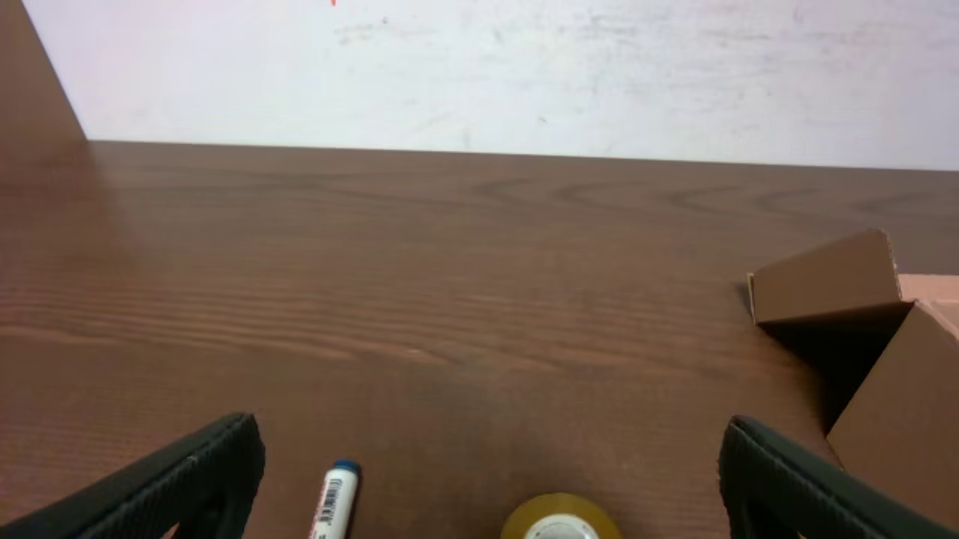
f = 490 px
Looking from the camera, on which side of the tape roll would you fail to find the blue cap @ (345, 464), right or left?
right
Explaining to a person looking back at the camera: is the tape roll on their left or right relative to the blue cap @ (345, 464)?
left
